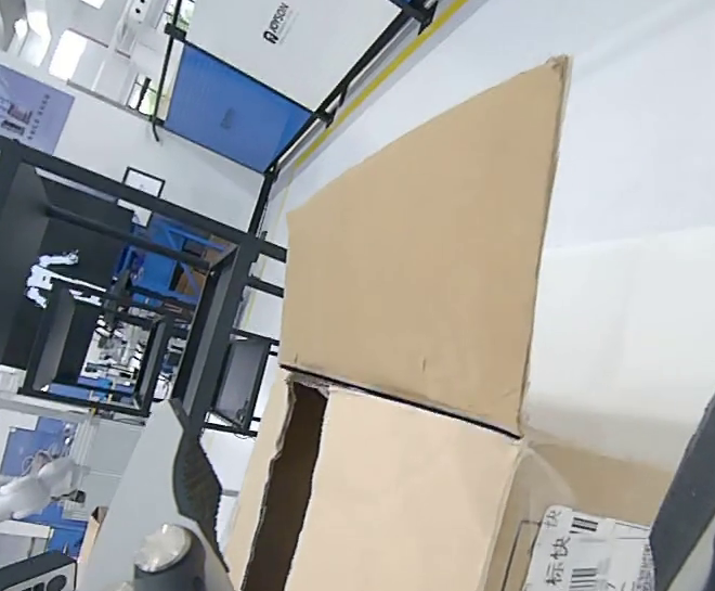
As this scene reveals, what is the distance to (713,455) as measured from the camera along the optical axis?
74 mm

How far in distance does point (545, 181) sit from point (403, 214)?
0.090m

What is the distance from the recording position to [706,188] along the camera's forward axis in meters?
0.935

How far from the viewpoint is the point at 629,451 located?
0.929 ft

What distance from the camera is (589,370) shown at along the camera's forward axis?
0.334 meters

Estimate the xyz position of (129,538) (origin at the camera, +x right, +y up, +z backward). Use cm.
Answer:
(-3.7, -4.0, -9.1)

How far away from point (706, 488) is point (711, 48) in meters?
1.334

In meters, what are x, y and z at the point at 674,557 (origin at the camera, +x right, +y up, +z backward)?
(0.048, -0.041, -0.069)

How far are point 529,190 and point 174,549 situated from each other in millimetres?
133

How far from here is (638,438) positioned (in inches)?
11.09

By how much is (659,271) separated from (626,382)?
74 mm

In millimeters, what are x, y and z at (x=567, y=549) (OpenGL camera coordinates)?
(62, -79, -146)

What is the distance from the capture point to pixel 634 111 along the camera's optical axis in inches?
47.28

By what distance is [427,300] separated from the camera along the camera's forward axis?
20.9cm

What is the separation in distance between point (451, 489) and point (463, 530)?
0.56 inches

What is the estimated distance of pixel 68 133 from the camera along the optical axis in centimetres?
380.0

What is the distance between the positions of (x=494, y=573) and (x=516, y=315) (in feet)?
0.249

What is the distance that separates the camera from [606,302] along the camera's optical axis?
0.340m
